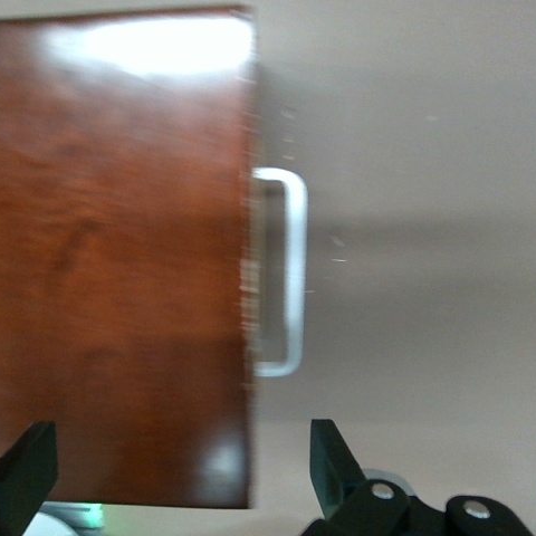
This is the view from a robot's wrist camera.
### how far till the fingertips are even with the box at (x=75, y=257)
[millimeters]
118mm

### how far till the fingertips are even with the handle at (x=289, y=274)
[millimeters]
325mm

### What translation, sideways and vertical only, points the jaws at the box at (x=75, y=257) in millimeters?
77mm to the left and 62mm up

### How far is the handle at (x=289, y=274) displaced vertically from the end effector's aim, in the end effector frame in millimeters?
33mm up

